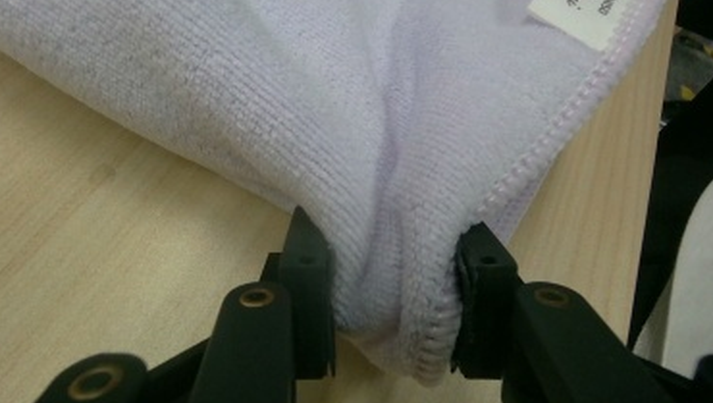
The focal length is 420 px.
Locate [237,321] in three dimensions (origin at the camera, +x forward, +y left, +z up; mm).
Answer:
(62, 18, -18)

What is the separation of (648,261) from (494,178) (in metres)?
0.174

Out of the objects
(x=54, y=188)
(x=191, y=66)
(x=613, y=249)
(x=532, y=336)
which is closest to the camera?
(x=532, y=336)

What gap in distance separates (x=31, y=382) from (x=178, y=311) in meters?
0.032

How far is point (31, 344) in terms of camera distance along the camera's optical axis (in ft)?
0.294

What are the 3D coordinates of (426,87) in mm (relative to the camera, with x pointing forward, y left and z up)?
(109, -18, 29)

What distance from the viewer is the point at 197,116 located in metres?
0.088

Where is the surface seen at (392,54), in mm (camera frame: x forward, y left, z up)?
(122, -10, 43)

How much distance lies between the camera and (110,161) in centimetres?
11.0

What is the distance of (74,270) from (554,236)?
0.136 meters

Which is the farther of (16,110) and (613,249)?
(613,249)

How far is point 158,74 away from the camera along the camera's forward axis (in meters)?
0.085

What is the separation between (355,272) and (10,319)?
0.259ft

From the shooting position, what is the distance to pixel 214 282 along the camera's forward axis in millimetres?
104

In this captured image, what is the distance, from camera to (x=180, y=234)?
107 millimetres

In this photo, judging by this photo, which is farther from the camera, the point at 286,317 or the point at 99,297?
the point at 99,297

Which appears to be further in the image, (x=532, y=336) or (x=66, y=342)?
(x=66, y=342)

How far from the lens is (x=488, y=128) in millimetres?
95

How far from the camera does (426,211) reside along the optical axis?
0.281ft

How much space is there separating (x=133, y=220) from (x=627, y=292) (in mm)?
146

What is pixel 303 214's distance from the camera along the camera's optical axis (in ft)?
0.303

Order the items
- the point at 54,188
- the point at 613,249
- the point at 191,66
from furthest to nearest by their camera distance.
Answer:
the point at 613,249 > the point at 54,188 > the point at 191,66

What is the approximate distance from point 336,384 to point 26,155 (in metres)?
0.099
